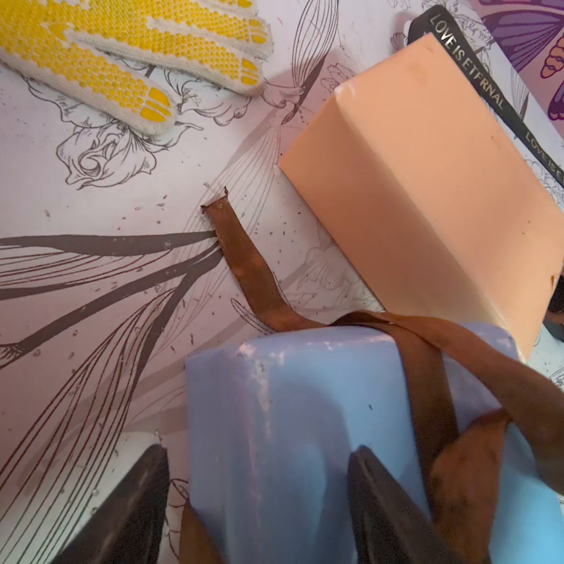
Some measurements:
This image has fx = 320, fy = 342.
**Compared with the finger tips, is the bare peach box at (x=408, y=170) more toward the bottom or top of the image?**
The bare peach box at (x=408, y=170) is nearer the top of the image than the finger tips.

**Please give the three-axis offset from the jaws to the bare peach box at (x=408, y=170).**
The move is 78 mm right, 60 mm up and 115 mm forward.

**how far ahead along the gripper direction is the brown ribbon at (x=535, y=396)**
The brown ribbon at (x=535, y=396): 14 mm.

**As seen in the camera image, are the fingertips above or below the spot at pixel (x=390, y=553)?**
In the camera image, the fingertips are above the spot at pixel (x=390, y=553).

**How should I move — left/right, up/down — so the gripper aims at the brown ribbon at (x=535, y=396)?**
Slide 89 mm right and 11 mm up.

